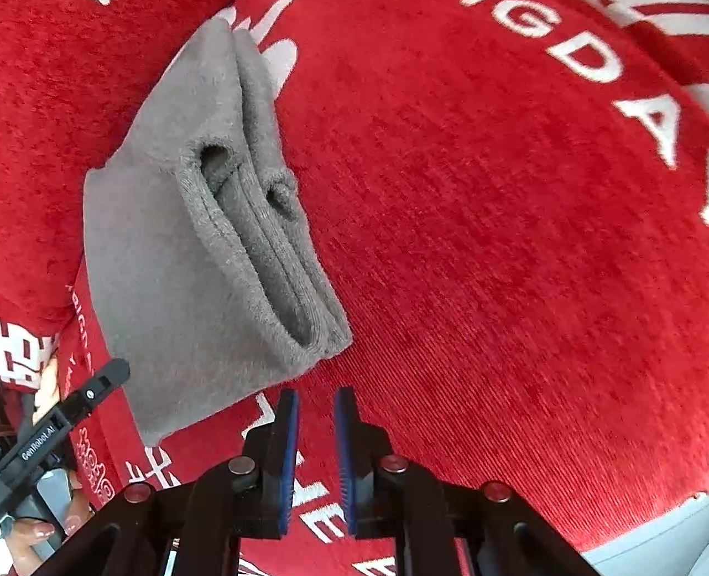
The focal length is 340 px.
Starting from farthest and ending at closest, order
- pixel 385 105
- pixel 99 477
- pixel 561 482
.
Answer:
pixel 99 477 → pixel 385 105 → pixel 561 482

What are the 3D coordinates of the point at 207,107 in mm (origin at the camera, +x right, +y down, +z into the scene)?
(-73, -95, 146)

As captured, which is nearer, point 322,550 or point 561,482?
point 561,482

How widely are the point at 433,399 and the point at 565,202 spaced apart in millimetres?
94

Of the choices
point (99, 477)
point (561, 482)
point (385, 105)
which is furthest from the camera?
point (99, 477)

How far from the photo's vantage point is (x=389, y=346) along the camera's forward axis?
0.464 ft

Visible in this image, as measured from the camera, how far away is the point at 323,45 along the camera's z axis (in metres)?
0.160

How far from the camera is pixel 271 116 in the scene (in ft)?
0.533

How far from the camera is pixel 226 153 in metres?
0.142

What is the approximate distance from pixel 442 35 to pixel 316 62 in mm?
72

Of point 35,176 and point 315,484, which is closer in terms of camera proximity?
point 315,484

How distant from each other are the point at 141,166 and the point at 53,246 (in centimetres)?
30.5

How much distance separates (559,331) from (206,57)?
0.740ft

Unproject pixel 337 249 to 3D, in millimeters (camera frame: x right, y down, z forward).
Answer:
(-8, -17, 153)

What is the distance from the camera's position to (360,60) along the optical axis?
149mm

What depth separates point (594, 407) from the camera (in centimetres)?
9.9

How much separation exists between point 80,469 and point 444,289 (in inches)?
36.38

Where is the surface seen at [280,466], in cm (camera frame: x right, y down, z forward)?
(-1.7, 4.4, 7.4)

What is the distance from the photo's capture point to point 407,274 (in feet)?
0.450

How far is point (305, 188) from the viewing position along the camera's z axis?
16.2 cm

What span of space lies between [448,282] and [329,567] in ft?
0.689

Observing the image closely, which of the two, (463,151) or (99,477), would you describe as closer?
(463,151)

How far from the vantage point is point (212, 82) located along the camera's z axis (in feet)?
0.487
